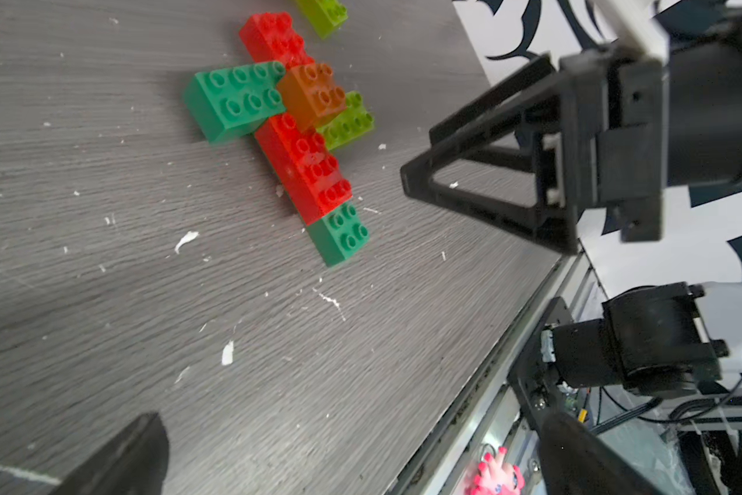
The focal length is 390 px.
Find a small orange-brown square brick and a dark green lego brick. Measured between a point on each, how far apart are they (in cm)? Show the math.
Small orange-brown square brick: at (314, 99), depth: about 24.5 cm
Dark green lego brick: at (232, 99), depth: about 22.7 cm
Offset across the image: about 4.6 cm
Depth offset = 24.5 - 22.7 = 1.8 cm
Total distance = sqrt(offset across the image^2 + depth offset^2) = sqrt(4.6^2 + 1.8^2) = 4.9 cm
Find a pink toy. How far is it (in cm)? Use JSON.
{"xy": [496, 485], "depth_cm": 29.5}
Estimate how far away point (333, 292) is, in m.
0.270
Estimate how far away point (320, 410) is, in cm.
23.1
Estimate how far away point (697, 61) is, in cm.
15.3
